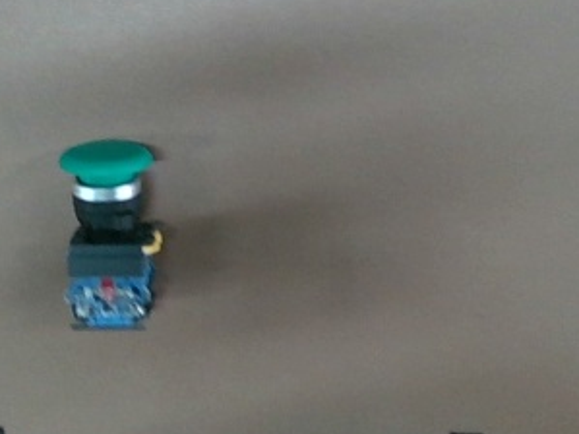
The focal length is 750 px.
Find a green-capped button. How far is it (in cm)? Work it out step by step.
Position in the image: (99, 161)
Opposite edges: (60, 163), (152, 163)
Span in the image = 152 - 60 = 92 px
Actual span: about 3.8 cm
Distance = focal length * actual span / span in the image = 750 * 3.8 / 92 = 31.0 cm
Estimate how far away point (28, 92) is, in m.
0.330
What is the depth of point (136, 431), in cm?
37.4
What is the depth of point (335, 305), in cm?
36.2
